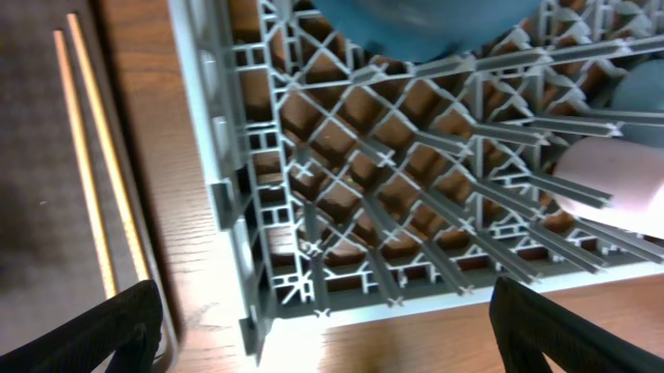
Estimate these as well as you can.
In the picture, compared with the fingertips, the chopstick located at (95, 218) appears higher.
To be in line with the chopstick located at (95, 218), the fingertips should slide 20.6cm left.
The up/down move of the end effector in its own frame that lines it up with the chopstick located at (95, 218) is 7.7cm down.
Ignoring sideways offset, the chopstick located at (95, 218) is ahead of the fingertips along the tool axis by 18.1cm.
